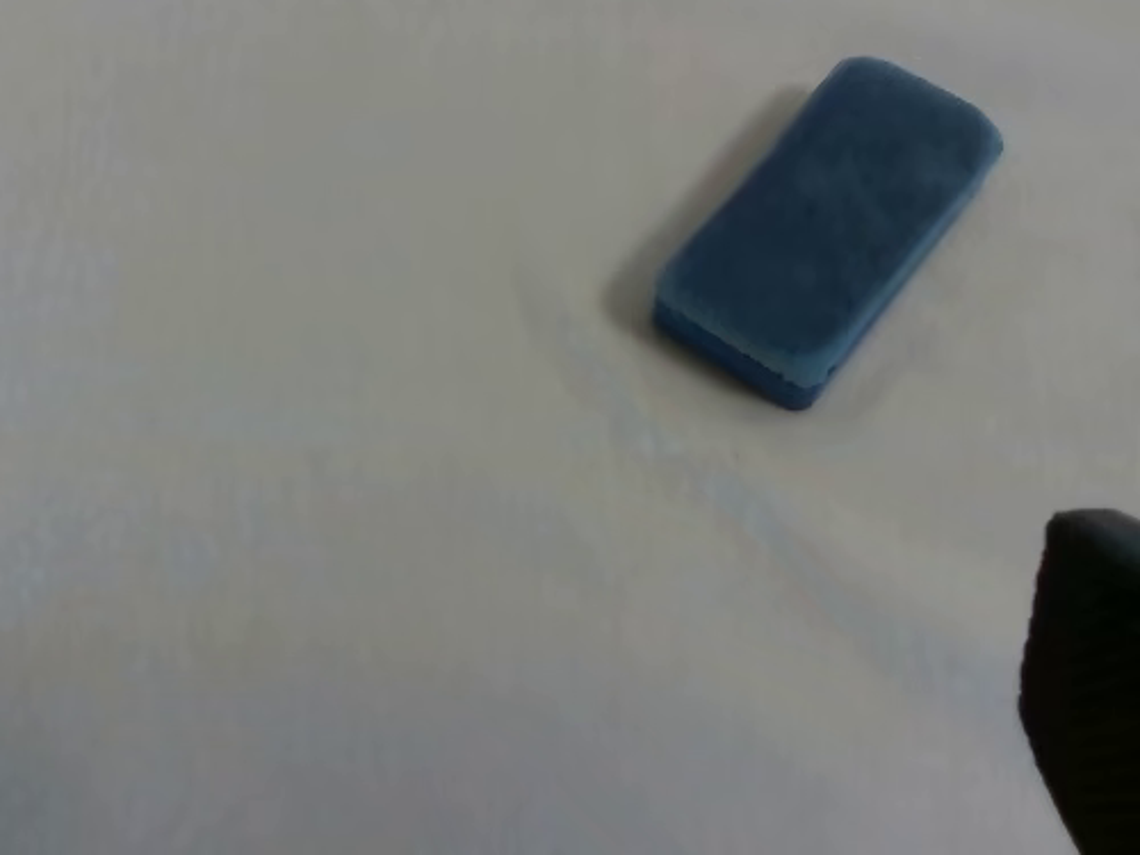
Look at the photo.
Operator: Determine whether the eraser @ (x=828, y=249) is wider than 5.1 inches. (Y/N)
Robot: N
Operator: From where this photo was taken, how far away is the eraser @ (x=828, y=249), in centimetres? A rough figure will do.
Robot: 39
